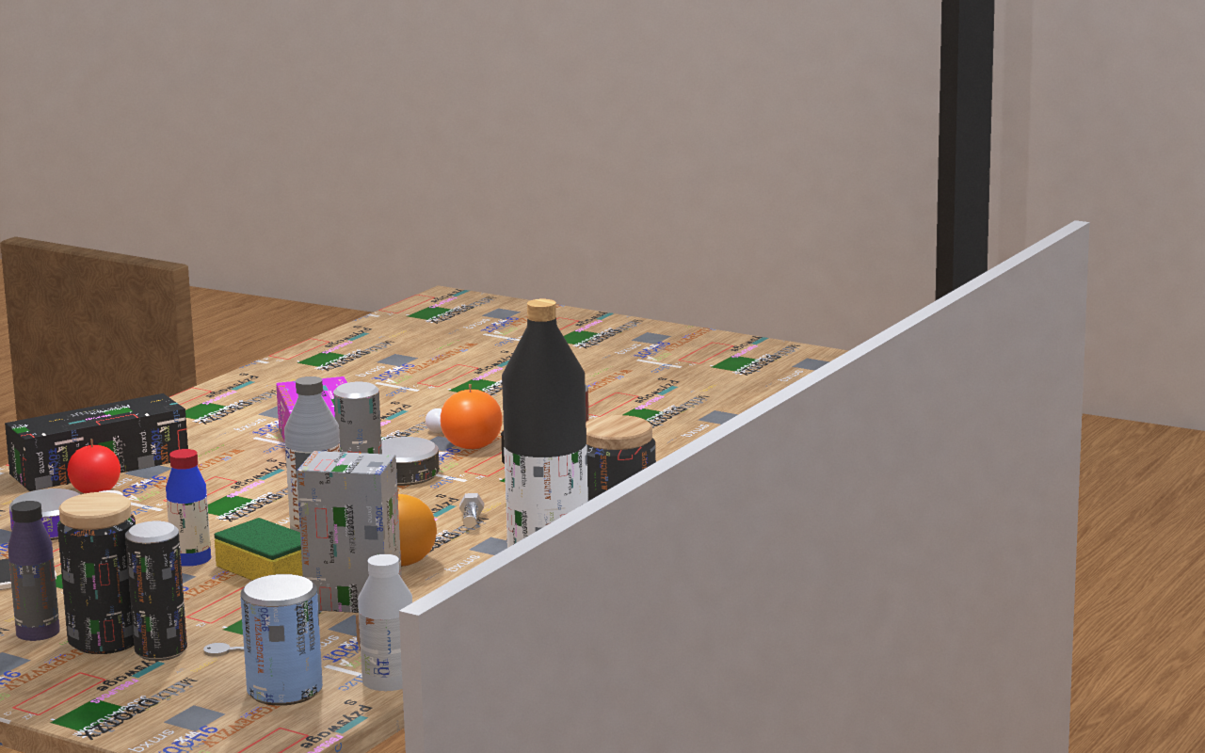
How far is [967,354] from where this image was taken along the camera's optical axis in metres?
3.05

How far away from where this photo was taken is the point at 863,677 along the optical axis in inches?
115.57

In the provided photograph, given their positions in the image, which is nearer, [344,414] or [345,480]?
[345,480]

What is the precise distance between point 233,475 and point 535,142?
3.17m

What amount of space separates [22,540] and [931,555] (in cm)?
106.7

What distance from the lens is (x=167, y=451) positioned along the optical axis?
3166mm

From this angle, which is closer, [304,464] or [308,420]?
[304,464]

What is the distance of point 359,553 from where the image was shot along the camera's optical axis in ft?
8.84

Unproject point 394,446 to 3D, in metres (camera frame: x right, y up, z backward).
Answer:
(-0.250, -0.084, -3.110)

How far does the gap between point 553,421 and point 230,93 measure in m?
4.09

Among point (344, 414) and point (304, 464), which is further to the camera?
point (344, 414)

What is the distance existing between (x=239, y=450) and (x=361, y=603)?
2.444 feet

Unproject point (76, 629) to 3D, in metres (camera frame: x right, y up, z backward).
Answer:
(-0.533, -0.256, -2.618)

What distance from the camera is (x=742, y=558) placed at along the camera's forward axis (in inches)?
103.68

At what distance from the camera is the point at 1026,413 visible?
3.24 meters

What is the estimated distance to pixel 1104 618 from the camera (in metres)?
4.63

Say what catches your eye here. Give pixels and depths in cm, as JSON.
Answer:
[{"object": "sponge", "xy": [259, 550], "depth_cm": 278.3}, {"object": "can", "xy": [281, 639], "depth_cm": 247.5}]

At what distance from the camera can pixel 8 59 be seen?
6939 mm
